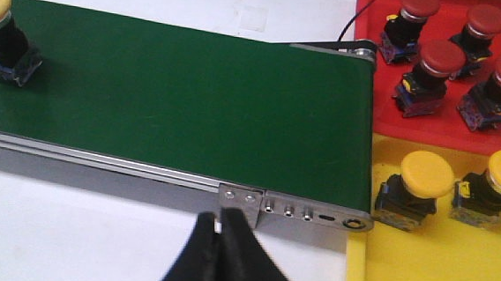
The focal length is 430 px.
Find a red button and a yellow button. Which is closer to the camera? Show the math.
Red button: at (420, 3), depth ≈ 42.3 cm
Yellow button: at (428, 176), depth ≈ 31.6 cm
Compare the depths: 31.6 < 42.3
Answer: yellow button
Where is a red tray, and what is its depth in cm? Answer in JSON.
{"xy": [444, 128], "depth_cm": 43.2}
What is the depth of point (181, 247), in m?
0.361
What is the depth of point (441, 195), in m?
0.311
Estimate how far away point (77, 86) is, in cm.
36.2
